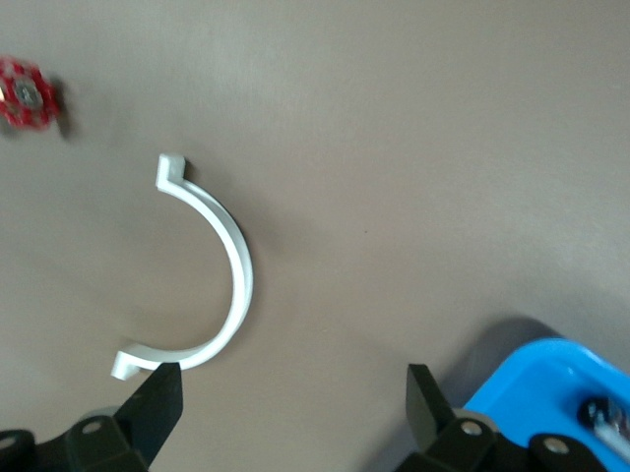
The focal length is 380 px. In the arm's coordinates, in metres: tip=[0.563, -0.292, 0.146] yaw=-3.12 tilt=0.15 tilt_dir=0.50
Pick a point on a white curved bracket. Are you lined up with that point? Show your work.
White curved bracket: at (134, 358)
Where the gripper would land: (329, 287)
Error right in the picture ≈ -0.166 m
Error up in the picture ≈ -0.061 m
Picture right, in the arm's axes = (cos(yaw), sin(yaw)) = (cos(-3.12), sin(-3.12)) = (-1.000, -0.022)
Picture up, in the arm's axes = (-sin(yaw), cos(yaw)) = (0.022, -1.000)
Move = error right × picture right + error up × picture up = -0.166 × (-1.000, -0.022) + (-0.061) × (0.022, -1.000) = (0.165, 0.065) m
Target = tip + move = (0.563, -0.292) + (0.165, 0.065) = (0.728, -0.227) m
Distance to move = √(0.165² + 0.065²) = 0.177 m
Lined up (within 0.02 m)? 0.177 ≥ 0.02, so no
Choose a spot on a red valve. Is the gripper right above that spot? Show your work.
Red valve: at (30, 105)
Where the gripper would land: (329, 287)
Error right in the picture ≈ -0.226 m
Error up in the picture ≈ 0.148 m
Picture right, in the arm's axes = (cos(yaw), sin(yaw)) = (cos(-3.12), sin(-3.12)) = (-1.000, -0.022)
Picture up, in the arm's axes = (-sin(yaw), cos(yaw)) = (0.022, -1.000)
Move = error right × picture right + error up × picture up = -0.226 × (-1.000, -0.022) + 0.148 × (0.022, -1.000) = (0.229, -0.143) m
Target = tip + move = (0.563, -0.292) + (0.229, -0.143) = (0.792, -0.435) m
Distance to move = √(0.229² + (-0.143)²) = 0.270 m
Lined up (within 0.02 m)? 0.270 ≥ 0.02, so no
